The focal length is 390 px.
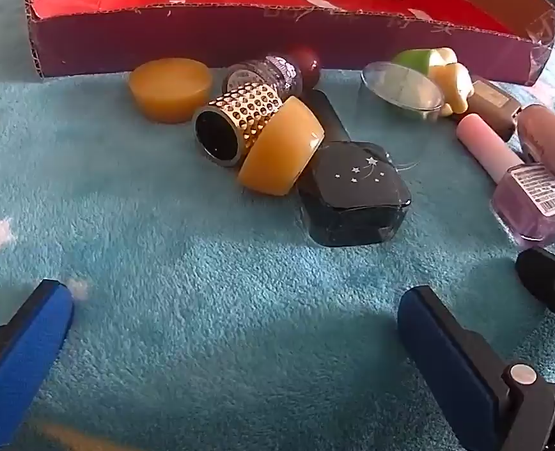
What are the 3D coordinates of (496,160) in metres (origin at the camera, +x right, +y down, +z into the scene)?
(0.106, -0.028, 0.167)

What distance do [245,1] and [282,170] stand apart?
204 millimetres

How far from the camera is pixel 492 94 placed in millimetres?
200

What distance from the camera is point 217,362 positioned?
0.332 feet

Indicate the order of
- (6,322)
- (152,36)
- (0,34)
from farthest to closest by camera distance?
(0,34) > (152,36) > (6,322)

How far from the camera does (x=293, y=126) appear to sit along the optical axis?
127 mm

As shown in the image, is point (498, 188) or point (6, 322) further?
point (498, 188)

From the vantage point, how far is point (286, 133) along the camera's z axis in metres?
0.13

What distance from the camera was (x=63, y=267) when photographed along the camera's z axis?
11.0cm

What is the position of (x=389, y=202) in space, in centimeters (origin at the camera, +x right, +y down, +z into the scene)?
(3.7, -0.7, 12.6)

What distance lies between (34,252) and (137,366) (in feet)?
0.17

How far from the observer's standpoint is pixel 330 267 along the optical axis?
128mm

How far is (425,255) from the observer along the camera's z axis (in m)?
0.14

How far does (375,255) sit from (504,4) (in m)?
0.29

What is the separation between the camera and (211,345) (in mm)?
104

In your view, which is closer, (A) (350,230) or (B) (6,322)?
(B) (6,322)

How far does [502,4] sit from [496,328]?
0.959 feet

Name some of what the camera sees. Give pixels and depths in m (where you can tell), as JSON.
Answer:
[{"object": "gold studded cylinder", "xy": [233, 122], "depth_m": 0.136}, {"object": "black star-printed case", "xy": [356, 202], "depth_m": 0.124}, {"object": "yellow ring", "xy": [280, 150]}, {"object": "cardboard box", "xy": [275, 41], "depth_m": 0.188}, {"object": "teal blanket", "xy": [172, 266], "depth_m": 0.118}]
